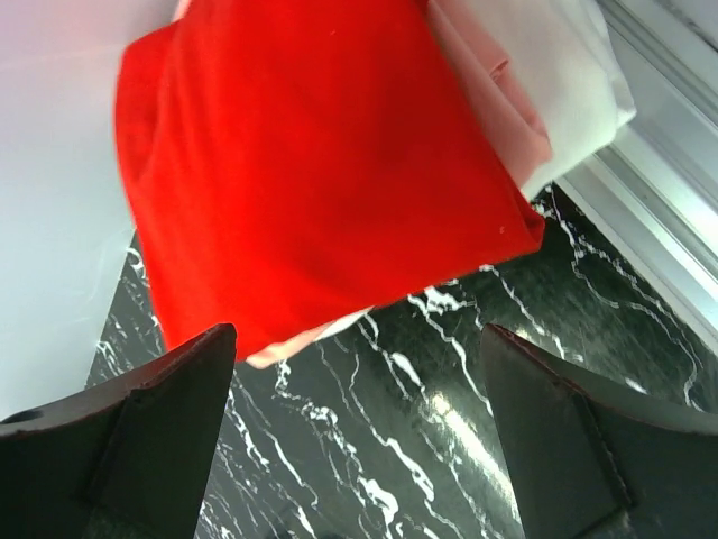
Distance (the surface at (333, 293), the surface at (675, 168)) = 151 mm
closer: the surface at (339, 35) or the surface at (333, 293) = The surface at (339, 35)
nearer to lens (the surface at (417, 307) / the surface at (675, 168)) = The surface at (675, 168)
the surface at (598, 320) to the surface at (417, 307) dist = 102 mm
the surface at (598, 320) rearward offset from the surface at (647, 70) = 39 mm
the surface at (332, 286) distance from lens = 187 mm
the surface at (332, 286) / the surface at (647, 70) distance = 155 mm
